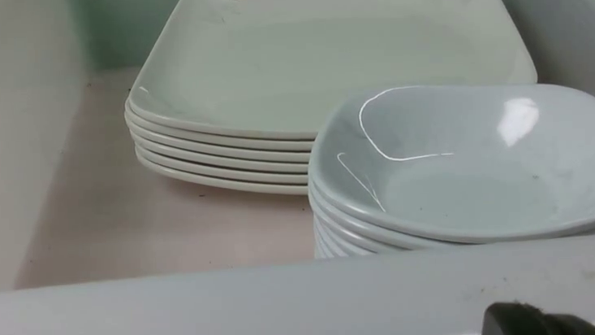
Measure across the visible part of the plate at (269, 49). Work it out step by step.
Real size ≈ 24.1 cm
Edge pixels: (142, 69), (523, 43)
Size in the image = sqrt((523 - 142)^2 + (69 - 43)^2) = 382 px
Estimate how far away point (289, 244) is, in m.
0.396
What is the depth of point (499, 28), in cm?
48.3
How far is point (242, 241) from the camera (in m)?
0.400
